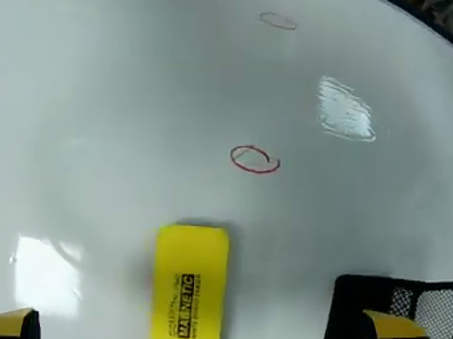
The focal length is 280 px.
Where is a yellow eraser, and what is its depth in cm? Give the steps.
Location: (189, 275)
Opposite edges: (153, 299), (222, 304)
Apparent size = √((222 - 153)² + (304 - 299)²) = 69 px
Actual size ≈ 4.6 cm
Depth = focal length × actual size / apparent size = 280 × 4.6 / 69 = 18.7 cm
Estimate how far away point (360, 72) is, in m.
0.252
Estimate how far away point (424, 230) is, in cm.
23.3
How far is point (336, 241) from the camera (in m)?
0.220
